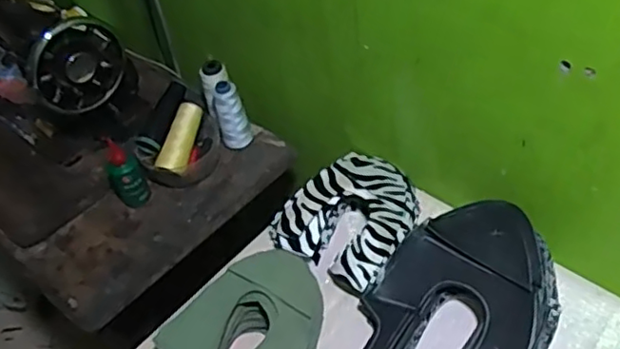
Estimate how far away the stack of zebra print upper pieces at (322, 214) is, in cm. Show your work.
Edges: (389, 162), (315, 264)
Actual size: about 16.5 cm
Size in the image = sqrt((389 - 315)^2 + (264 - 162)^2) = 126 px
Focal length: about 630 px
Distance from the camera = focal length * actual size / size in the image = 630 * 16.5 / 126 = 82.5 cm
